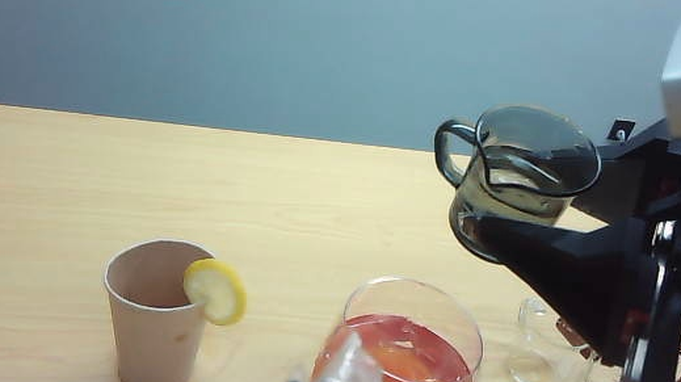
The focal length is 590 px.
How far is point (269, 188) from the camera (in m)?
0.704
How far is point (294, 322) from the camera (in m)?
0.527
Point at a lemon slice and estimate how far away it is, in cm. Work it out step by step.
Location: (213, 285)
Opposite edges: (192, 263), (242, 317)
Size in pixels = sqrt((242 - 192)^2 + (317 - 263)^2) = 74 px
Actual size: about 4.9 cm
Depth = focal length * actual size / size in pixels = 590 * 4.9 / 74 = 39.1 cm
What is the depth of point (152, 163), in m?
0.696
